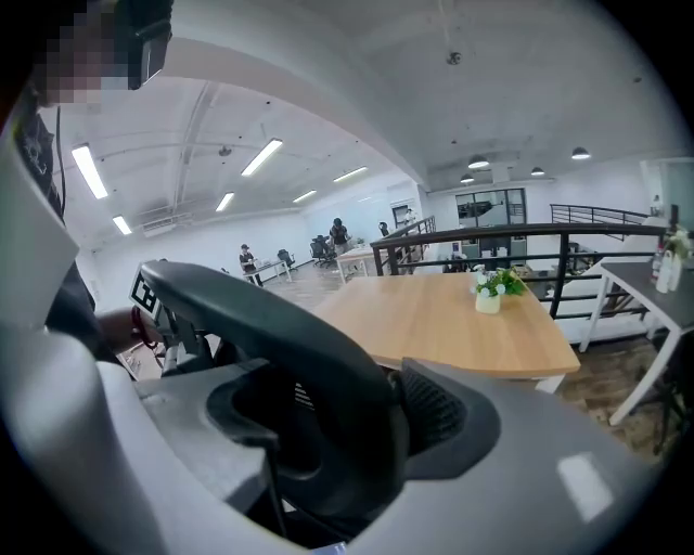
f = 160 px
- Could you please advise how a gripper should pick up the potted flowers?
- Grip the pot gently, avoiding the flowers
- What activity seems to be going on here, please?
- Someone operating or holding a gripper device
- From the camera's point of view, which is nearer: the small potted plant at (491,289) or the spot at pixel (470,234)?
- The small potted plant at (491,289).
- From where this photo was taken, how far away is the spot at pixel (312,192)? Give it in m.
- Around 5.789 metres.
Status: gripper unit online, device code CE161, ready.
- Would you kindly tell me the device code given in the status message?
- CE161
- Are the camera and the spot at pixel (478,284) separated by more than 1 metre?
- No.
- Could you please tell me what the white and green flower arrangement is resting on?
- It is on the light wooden tabletop, near the black railing.
